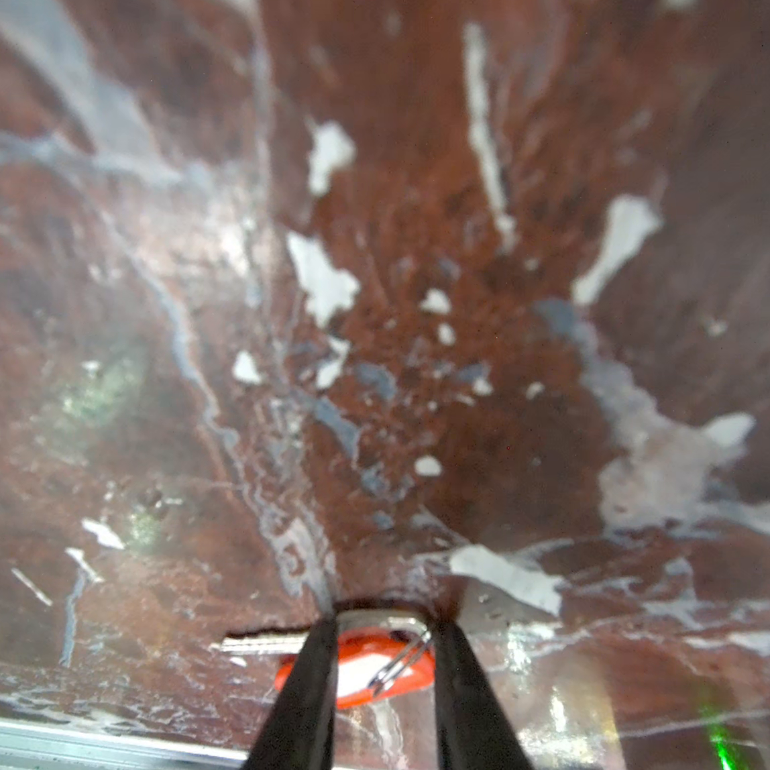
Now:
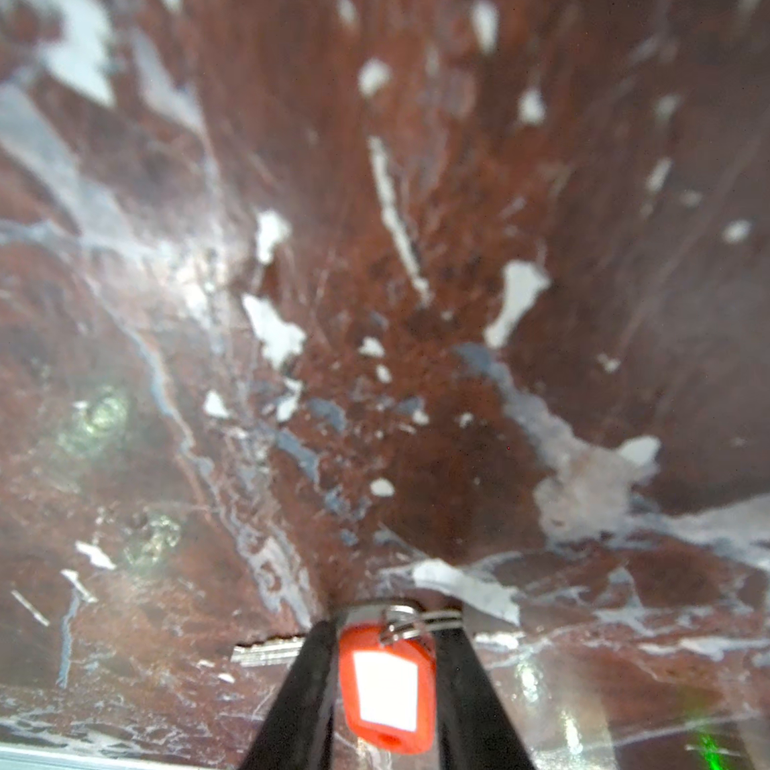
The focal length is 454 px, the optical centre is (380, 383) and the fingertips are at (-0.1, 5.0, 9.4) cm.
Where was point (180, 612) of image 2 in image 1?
[193, 595]
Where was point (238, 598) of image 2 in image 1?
[257, 582]
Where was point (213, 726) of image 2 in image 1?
[221, 707]
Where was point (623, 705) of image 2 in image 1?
[654, 697]
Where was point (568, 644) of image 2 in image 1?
[608, 636]
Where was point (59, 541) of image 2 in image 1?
[64, 518]
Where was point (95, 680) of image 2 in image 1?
[100, 660]
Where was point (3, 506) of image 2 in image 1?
[1, 479]
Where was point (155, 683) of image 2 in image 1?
[163, 664]
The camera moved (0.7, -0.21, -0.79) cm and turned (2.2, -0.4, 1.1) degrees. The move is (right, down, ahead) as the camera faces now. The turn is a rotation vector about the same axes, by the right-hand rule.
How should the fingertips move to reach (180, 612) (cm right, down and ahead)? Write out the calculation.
Same point in image 1: (193, 595)
Lens distortion: small
Without the rotation = (193, 595) rotated by (-2.2, 0.4, -1.1) degrees = (197, 620)
Shift in x = 197 − 180 = 17 px
Pixels from centre = 197 − 380 = -183 px
Depth = (focal length × move right − pixels from centre × move ahead) ÷ shift = (454 × 0.7 − (-183) × (-0.79)) ÷ 17 = (317.8 − 144.57) ÷ 17 = 173.23 ÷ 17 = 10.2 cm
Right of the camera ≈ -4.5 cm
Down from the camera ≈ 4.8 cm
Offset = (right, down, depth) − fingertips = (-4.5, 4.8, 10.2) − (-0.1, 5.0, 9.4) = (-4.4, -0.2, 0.8) cm
Would closing now pinch that exact spot? maybe
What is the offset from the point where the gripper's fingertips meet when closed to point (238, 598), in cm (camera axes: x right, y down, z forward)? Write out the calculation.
Same point in image 1: (257, 582)
Lens distortion: small
Without the rotation = (257, 582) rotated by (-2.2, 0.4, -1.1) degrees = (262, 605)
Shift in x = 262 − 238 = 24 px
Pixels from centre = 262 − 380 = -118 px
Depth = (focal length × move right − pixels from centre × move ahead) ÷ shift = (454 × 0.7 − (-118) × (-0.79)) ÷ 24 = (317.8 − 93.22) ÷ 24 = 224.58 ÷ 24 = 9.4 cm
Right of the camera ≈ -2.9 cm
Down from the camera ≈ 4.2 cm
Offset = (right, down, depth) − fingertips = (-2.9, 4.2, 9.4) − (-0.1, 5.0, 9.4) = (-2.8, -0.8, 0.0) cm
Would closing now pinch that exact spot? maybe
